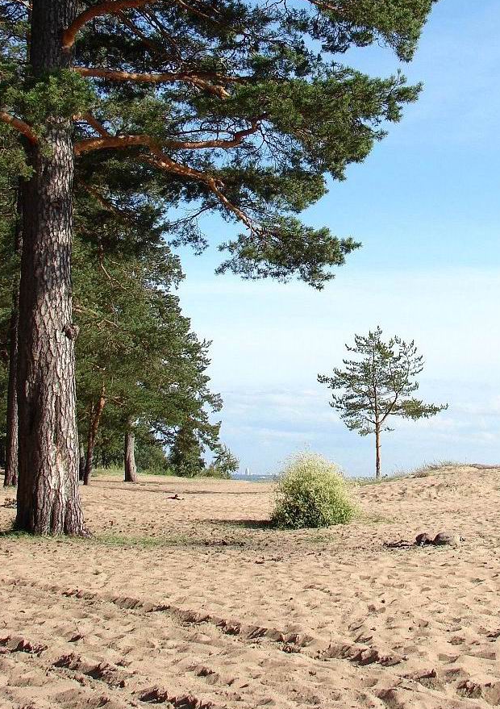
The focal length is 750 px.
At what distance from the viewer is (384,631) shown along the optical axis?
533 centimetres

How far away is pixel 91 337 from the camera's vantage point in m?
19.1

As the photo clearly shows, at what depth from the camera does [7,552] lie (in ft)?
30.5

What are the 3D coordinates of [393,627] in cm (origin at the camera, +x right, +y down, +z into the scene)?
(104, 198, 541)

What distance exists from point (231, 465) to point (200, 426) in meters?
11.4

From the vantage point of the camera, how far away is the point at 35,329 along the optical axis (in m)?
10.6

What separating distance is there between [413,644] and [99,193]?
10.1m

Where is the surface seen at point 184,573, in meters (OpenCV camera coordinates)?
(-0.69, 2.29, 7.81)

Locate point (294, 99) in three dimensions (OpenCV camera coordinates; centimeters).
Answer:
(57, -325, 950)

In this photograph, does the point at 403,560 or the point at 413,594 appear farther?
the point at 403,560

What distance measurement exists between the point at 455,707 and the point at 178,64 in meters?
10.8

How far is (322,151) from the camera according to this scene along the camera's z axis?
10.7 m

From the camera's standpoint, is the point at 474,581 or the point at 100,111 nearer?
the point at 474,581

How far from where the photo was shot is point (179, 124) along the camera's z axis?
35.6 ft

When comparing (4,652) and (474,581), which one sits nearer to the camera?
(4,652)

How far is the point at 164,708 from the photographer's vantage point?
13.2 feet

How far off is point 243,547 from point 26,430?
352 cm

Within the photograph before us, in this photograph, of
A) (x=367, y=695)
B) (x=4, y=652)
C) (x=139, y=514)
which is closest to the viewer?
(x=367, y=695)

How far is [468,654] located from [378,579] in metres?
2.52

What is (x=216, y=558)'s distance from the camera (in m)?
9.04

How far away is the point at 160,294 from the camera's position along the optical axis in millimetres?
26038

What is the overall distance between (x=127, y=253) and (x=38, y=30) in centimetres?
416

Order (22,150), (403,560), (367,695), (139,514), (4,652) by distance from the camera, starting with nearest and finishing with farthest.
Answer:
(367,695) → (4,652) → (403,560) → (22,150) → (139,514)
